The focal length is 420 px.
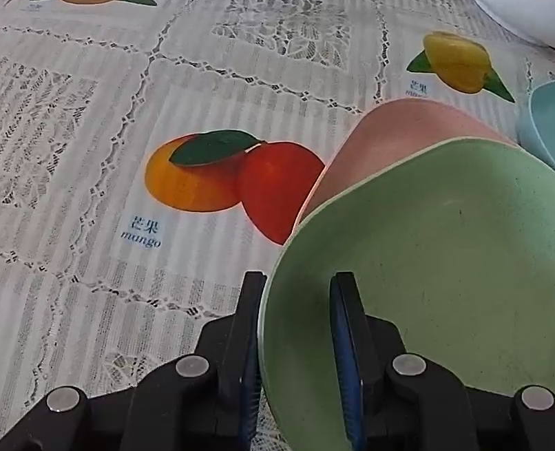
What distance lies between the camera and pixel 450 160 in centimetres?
14.8

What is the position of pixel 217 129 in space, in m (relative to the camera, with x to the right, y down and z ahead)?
(-0.028, -0.045, 0.196)

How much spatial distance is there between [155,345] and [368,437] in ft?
0.329

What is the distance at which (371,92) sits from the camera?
225 mm

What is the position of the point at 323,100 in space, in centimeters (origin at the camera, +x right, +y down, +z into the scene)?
(2.4, -6.6, 21.6)

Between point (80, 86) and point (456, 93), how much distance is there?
0.221 meters

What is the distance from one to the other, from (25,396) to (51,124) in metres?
0.124

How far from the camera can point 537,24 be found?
26.2cm

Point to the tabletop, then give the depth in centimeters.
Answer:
[43, 113], 18.1 centimeters

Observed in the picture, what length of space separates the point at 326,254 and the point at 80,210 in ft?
0.347

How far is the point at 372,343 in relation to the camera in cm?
9.0

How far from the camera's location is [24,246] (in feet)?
0.503

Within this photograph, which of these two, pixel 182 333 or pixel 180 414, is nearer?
pixel 180 414

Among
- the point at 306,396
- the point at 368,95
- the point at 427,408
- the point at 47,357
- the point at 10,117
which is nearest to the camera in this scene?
the point at 427,408

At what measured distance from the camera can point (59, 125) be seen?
0.591ft

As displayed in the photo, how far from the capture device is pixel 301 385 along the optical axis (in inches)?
4.51

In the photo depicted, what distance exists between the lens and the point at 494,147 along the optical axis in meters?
0.149

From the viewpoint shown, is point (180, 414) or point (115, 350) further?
point (115, 350)
